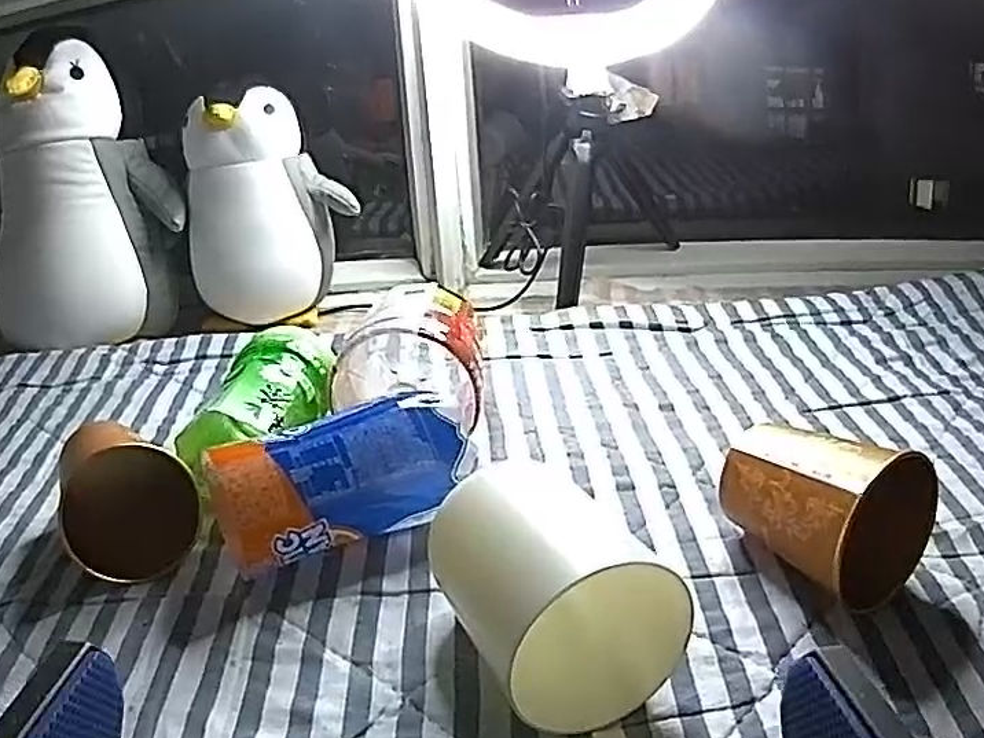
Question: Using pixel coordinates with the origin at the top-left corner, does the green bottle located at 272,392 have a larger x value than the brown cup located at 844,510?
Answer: no

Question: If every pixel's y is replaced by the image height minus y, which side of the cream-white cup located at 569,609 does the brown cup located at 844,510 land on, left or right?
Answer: right

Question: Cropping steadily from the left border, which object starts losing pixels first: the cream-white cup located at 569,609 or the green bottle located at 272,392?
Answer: the green bottle

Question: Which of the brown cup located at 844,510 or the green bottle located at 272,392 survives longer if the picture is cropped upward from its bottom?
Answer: the green bottle

